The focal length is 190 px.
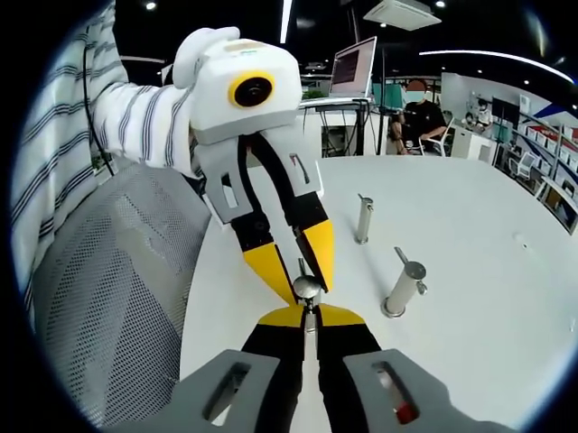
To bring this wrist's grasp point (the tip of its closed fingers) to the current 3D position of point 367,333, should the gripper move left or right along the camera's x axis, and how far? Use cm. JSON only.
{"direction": "right", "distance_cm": 2.5}

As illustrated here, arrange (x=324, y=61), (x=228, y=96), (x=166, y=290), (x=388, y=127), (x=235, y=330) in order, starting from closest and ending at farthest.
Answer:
(x=228, y=96) → (x=235, y=330) → (x=166, y=290) → (x=388, y=127) → (x=324, y=61)

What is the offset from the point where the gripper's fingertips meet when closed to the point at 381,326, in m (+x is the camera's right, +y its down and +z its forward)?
(0.072, 0.038, 0.026)

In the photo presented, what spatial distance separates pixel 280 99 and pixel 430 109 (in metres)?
2.16

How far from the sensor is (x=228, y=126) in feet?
0.35

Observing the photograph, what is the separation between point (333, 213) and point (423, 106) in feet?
6.65

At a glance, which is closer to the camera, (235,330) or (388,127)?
(235,330)

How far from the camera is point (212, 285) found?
0.20 metres

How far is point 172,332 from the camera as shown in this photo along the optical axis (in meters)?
0.16

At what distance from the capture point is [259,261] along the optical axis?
113mm

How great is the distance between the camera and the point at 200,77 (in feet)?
0.23

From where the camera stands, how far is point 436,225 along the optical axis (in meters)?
0.26

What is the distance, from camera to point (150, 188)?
0.22 metres

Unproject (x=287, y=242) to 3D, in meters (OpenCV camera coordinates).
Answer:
(-0.019, 0.029, 0.257)

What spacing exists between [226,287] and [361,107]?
767 mm

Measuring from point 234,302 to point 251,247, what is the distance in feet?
0.35

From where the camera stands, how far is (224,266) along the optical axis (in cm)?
22.5

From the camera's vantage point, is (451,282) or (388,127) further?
(388,127)

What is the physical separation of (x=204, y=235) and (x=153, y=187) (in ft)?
0.40

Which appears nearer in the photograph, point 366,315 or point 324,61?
point 366,315

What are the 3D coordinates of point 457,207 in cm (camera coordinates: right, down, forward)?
(32.3, -2.9, 30.1)

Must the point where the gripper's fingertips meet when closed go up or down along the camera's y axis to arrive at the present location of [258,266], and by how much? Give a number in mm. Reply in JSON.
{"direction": "up", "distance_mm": 34}

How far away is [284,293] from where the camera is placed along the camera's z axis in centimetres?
11.5

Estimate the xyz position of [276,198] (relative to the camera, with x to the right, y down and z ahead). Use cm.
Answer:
(-4.7, -4.3, 35.7)

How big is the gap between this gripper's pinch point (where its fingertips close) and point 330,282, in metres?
0.03

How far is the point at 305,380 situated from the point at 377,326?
8.3 cm

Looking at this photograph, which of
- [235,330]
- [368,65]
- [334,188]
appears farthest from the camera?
[368,65]
